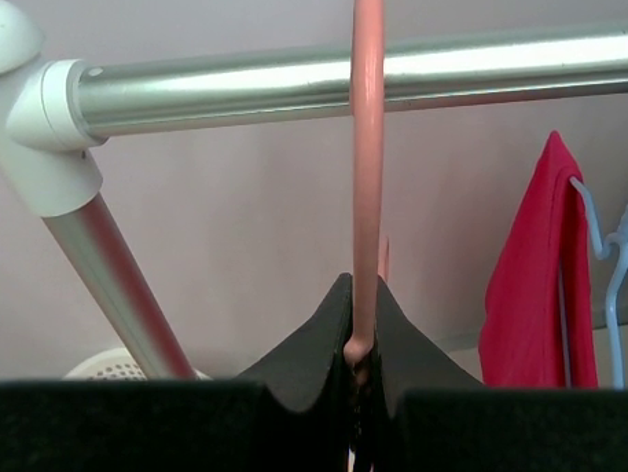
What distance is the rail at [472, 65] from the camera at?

Around 5.3 inches

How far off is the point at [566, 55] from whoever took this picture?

Around 5.2 inches

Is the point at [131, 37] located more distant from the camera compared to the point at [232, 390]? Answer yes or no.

Yes

